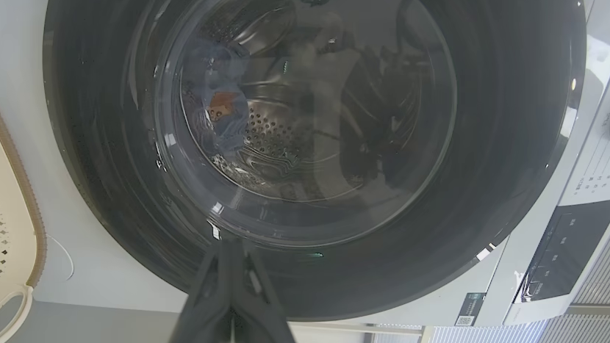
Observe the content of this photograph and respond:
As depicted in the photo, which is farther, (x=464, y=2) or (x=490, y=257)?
(x=490, y=257)

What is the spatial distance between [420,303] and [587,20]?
0.342m

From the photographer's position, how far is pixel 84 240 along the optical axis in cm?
45.1

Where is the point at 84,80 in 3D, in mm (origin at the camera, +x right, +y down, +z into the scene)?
(-202, -85, 307)

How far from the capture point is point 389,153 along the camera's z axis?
1.346 ft

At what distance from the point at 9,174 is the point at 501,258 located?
57.6cm

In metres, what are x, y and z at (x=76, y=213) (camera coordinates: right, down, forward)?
(-0.296, 0.055, 0.429)

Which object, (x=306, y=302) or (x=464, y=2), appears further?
(x=306, y=302)

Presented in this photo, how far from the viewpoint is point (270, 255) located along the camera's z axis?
426 millimetres

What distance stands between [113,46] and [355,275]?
1.127 feet

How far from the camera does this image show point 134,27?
0.296 metres

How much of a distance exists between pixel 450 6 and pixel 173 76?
10.01 inches

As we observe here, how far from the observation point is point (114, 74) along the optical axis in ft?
1.019

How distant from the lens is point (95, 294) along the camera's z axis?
50.3 centimetres

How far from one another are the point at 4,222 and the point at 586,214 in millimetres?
654

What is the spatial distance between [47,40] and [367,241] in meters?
0.380

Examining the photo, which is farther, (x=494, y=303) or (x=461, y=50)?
(x=494, y=303)

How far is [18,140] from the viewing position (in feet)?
1.230

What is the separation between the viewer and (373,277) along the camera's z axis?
0.420 metres

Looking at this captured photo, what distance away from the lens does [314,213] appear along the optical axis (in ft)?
1.466

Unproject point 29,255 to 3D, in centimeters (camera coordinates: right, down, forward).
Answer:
(-34.6, 10.7, 40.0)
